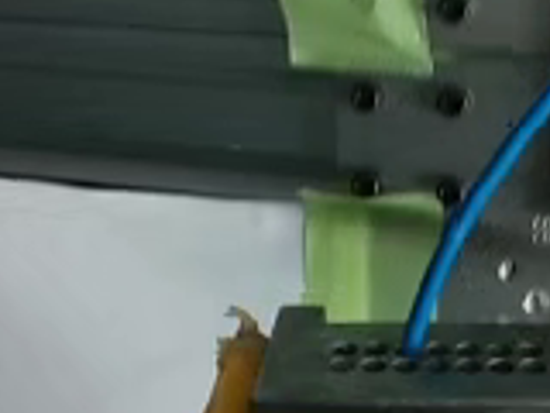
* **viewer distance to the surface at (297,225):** 36 centimeters
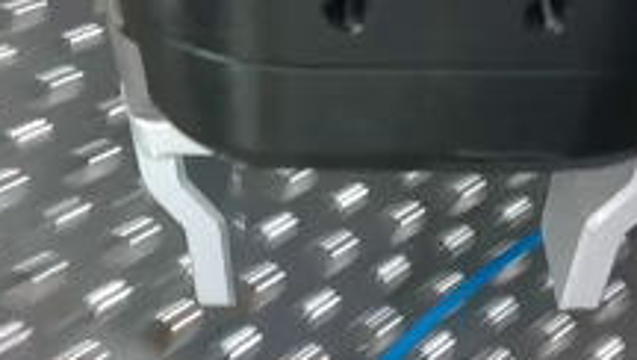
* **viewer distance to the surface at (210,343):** 18 centimeters
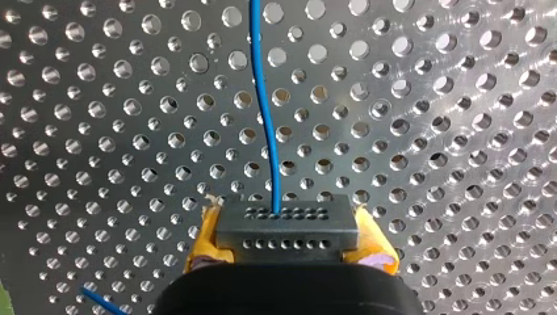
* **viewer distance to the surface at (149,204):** 24 centimeters
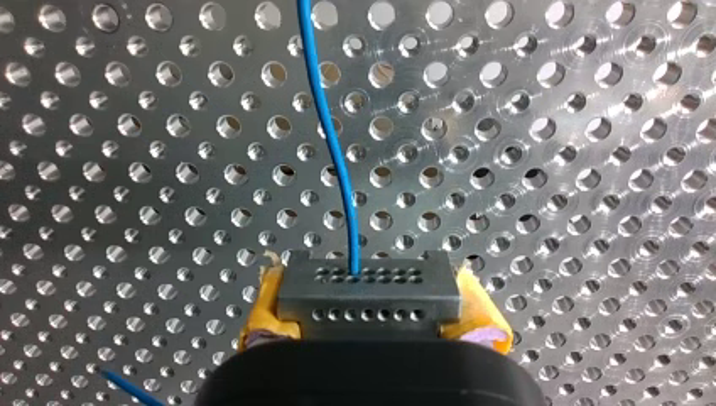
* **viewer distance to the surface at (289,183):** 21 centimeters
